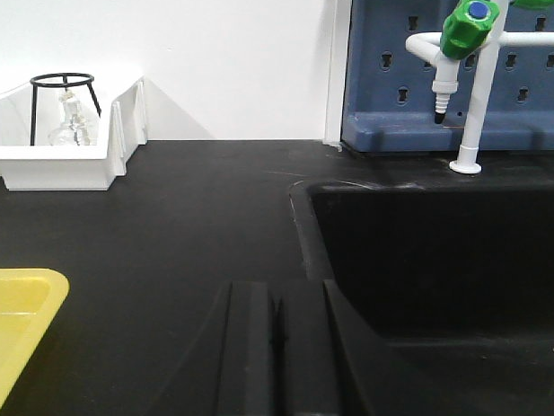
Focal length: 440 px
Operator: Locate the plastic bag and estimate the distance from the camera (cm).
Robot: I don't see a plastic bag.
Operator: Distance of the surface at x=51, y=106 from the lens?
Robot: 61.3 centimetres
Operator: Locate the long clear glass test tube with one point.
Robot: I don't see the long clear glass test tube anywhere in the frame.
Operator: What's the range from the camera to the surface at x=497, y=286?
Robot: 67.8 centimetres
